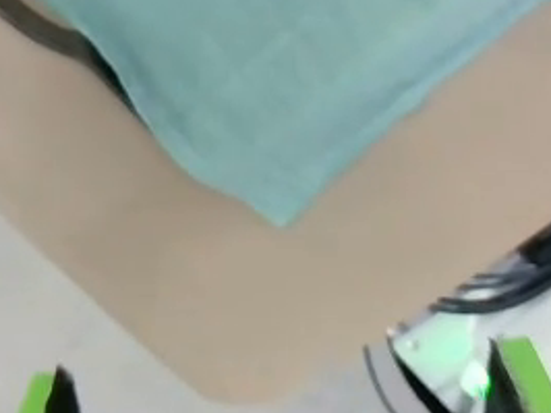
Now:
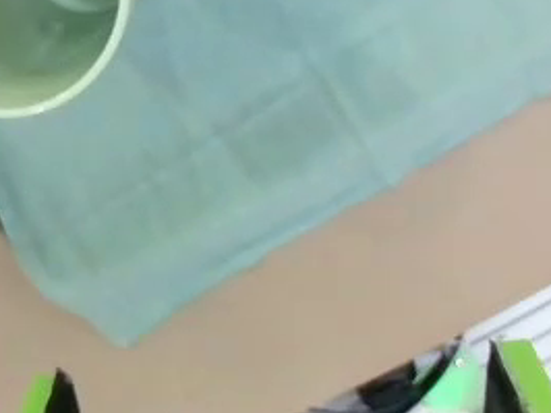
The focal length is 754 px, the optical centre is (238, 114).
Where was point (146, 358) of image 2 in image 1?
[309, 233]
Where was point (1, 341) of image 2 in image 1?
[143, 244]
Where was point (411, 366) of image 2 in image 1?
out of view
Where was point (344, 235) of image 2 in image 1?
[510, 57]
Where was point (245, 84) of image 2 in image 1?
out of view
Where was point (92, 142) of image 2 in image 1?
out of view
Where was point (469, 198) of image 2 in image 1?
out of view
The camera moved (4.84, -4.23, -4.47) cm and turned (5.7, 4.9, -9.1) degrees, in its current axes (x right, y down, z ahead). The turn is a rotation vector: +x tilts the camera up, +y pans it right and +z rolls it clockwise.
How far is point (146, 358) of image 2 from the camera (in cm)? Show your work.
Match in image 1: (309, 233)
Lens distortion: too large to triangulate
Estimated depth ≈ 46.2 cm
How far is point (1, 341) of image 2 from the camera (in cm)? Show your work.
Match in image 1: (143, 244)
Lens distortion: too large to triangulate
Estimated depth ≈ 45.7 cm
